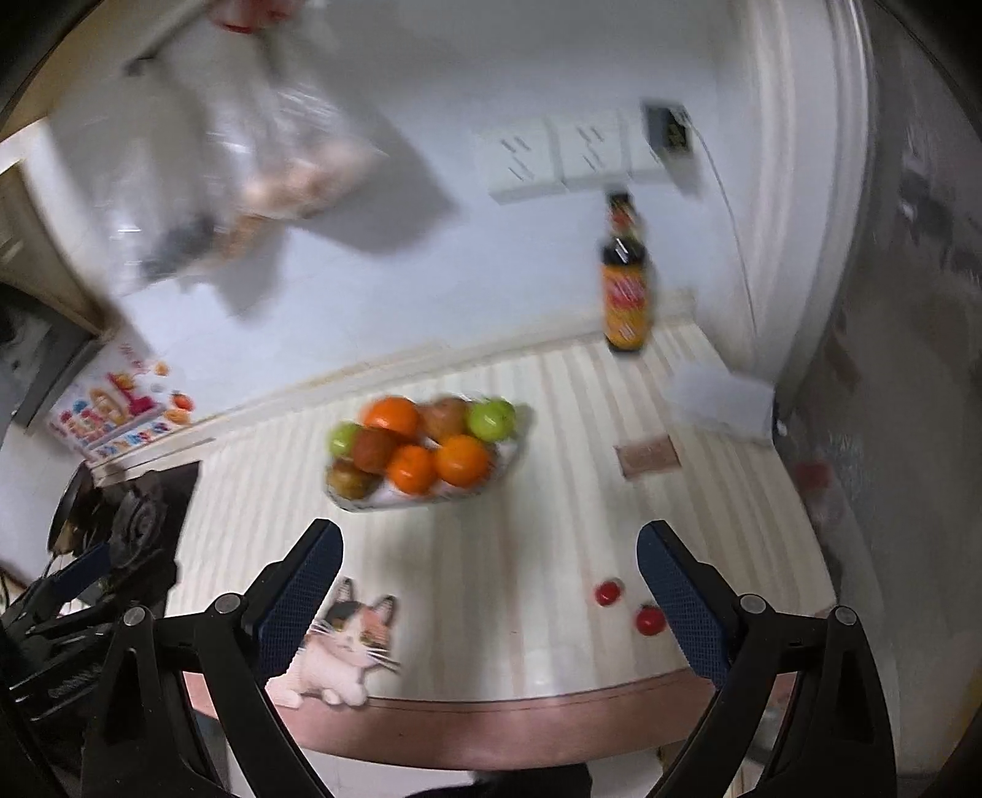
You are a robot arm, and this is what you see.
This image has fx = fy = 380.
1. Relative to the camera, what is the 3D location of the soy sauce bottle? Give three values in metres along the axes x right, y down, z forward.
(0.166, -0.197, 0.411)
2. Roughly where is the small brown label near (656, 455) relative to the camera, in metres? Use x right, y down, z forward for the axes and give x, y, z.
(0.201, 0.046, 0.423)
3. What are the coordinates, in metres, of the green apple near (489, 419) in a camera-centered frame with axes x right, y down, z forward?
(0.000, 0.002, 0.435)
